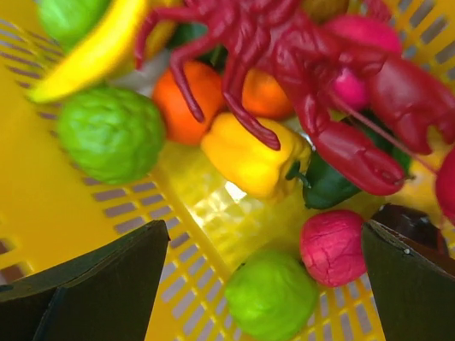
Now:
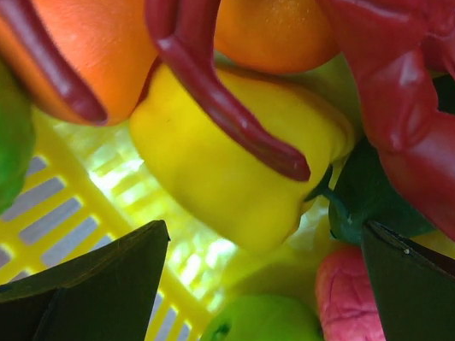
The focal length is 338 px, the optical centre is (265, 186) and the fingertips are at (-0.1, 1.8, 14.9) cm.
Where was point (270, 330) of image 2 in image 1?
[270, 257]
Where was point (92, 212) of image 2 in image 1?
[169, 203]
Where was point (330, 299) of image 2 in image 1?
[304, 236]
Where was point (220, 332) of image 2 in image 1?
[240, 265]
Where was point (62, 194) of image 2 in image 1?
[155, 190]
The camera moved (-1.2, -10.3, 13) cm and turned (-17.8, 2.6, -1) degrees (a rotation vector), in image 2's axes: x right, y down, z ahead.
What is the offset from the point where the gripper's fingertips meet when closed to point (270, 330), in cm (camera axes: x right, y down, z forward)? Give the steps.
Match in image 1: (270, 257)
Lens distortion: small
With the camera's turn undone = (270, 257) rotated by (17.8, -2.6, 1) degrees = (254, 151)
Parallax in y = 151 - 330 = -179 px
Pixels from centre = 151 - 186 = -35 px
Depth = (focal length * move down - pixels from centre * move ahead) / parallax = (338 * (-10.3) - (-35) * 13) / (-179) = (-3481.4 - (-455)) / (-179) = -3026.4 / (-179) = 16.9 cm
Right of the camera = (x - centre x) * depth / focal length = (270 - 265) * 16.9 / 338 = 0.2 cm
Down from the camera = (y - centre y) * depth / focal length = (330 - 186) * 16.9 / 338 = 7.2 cm
From the fingertips = (right, down, depth) - fingertips = (0.2, 7.2, 16.9) - (-0.1, 1.8, 14.9) = (0.3, 5.4, 2.0) cm
Between the fingers? no
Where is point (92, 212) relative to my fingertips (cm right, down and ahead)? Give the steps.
Match in image 1: (169, 203)
Lens distortion: small
With the camera's turn undone = (169, 203) rotated by (17.8, -2.6, 1) degrees = (149, 93)
Parallax in y = 93 - 212 = -119 px
Pixels from centre = 93 - 186 = -93 px
Depth = (focal length * move down - pixels from centre * move ahead) / parallax = (338 * (-10.3) - (-93) * 13) / (-119) = (-3481.4 - (-1209)) / (-119) = -2272.4 / (-119) = 19.1 cm
Right of the camera = (x - centre x) * depth / focal length = (92 - 265) * 19.1 / 338 = -9.8 cm
Down from the camera = (y - centre y) * depth / focal length = (212 - 186) * 19.1 / 338 = 1.5 cm
From the fingertips = (right, down, depth) - fingertips = (-9.8, 1.5, 19.1) - (-0.1, 1.8, 14.9) = (-9.7, -0.3, 4.2) cm
Between the fingers? no
